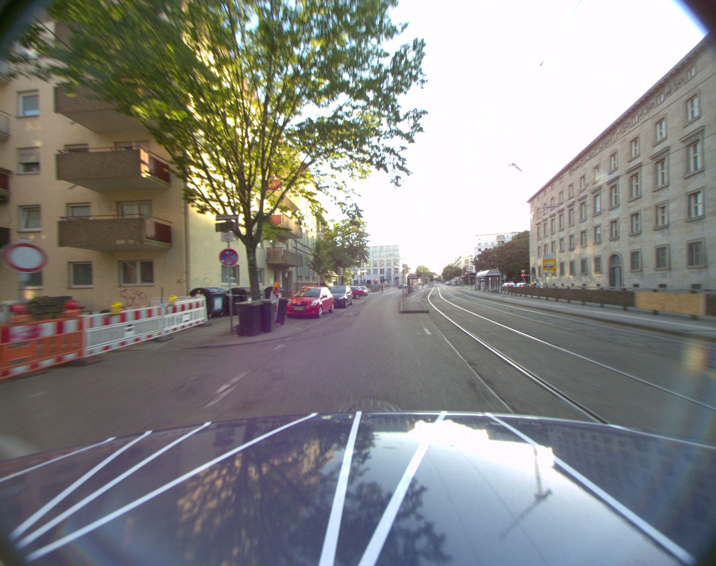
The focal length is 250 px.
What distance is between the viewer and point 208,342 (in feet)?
25.3

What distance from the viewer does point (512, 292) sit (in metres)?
26.2

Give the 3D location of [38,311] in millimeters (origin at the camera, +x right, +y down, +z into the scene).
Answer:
(-12742, 1016, 9993)

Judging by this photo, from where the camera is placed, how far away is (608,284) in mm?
32280

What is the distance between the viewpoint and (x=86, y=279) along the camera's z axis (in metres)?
12.6

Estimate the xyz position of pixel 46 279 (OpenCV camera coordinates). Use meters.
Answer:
(-14.86, -0.28, 11.95)

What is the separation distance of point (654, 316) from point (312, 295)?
48.7 feet

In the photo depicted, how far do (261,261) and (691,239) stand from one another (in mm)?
36212

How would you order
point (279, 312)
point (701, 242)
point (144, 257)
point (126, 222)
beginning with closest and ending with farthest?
point (279, 312), point (126, 222), point (144, 257), point (701, 242)

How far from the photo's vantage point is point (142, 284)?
467 inches

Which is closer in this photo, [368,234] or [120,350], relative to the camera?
[120,350]

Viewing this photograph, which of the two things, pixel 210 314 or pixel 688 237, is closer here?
pixel 210 314

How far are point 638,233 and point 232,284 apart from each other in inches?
1586

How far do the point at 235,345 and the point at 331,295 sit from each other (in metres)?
7.69

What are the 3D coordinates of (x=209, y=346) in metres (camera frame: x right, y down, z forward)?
(-4.38, 1.77, 7.33)

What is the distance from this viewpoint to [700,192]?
68.3 feet

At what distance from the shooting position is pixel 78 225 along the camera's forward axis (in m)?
10.2

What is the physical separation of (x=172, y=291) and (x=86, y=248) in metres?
3.37

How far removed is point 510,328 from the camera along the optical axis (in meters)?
8.79

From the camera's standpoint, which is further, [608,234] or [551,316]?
[608,234]

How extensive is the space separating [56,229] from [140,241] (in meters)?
5.94

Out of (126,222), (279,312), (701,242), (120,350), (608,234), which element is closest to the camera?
(120,350)

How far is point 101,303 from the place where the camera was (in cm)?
1179
